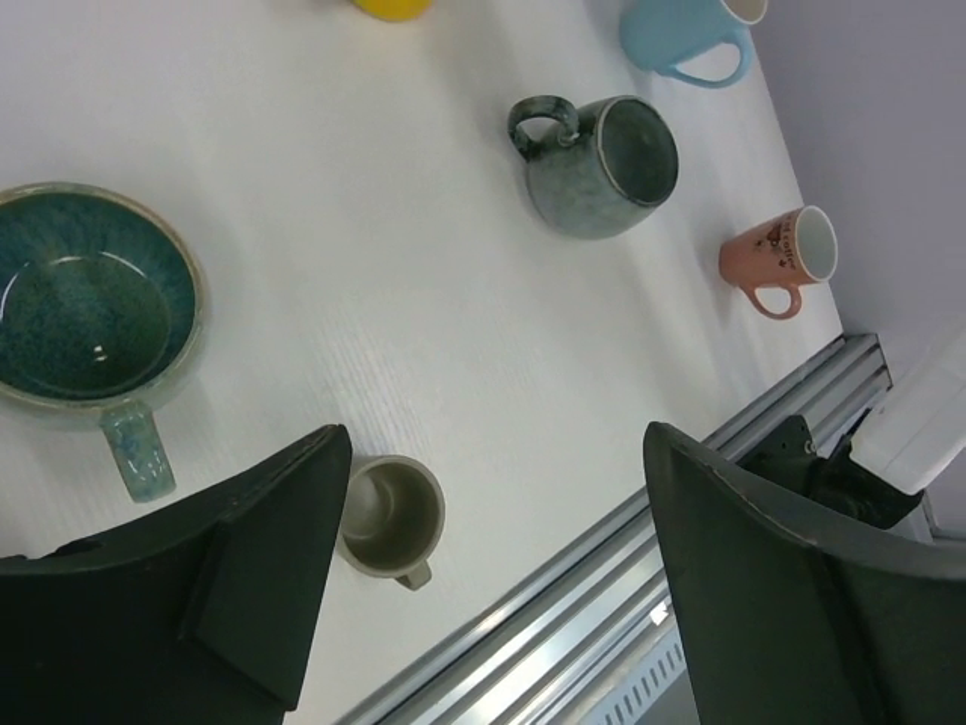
Quick check: width of the grey-blue mug located at (601,166) in centimetres? Answer in JSON. -> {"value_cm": 11.1}
How far away from the viewer does the light blue cup located at (666,33) sit in centimetres? Answer in JSON. -> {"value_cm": 50.3}
Depth to the grey-blue mug located at (601,166), please. Report lengths in centimetres. Answer in JSON. -> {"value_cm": 39.2}
Could you estimate how far the pink mug located at (790,252) is from the camera in centimetres? Answer in JSON. -> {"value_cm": 51.2}
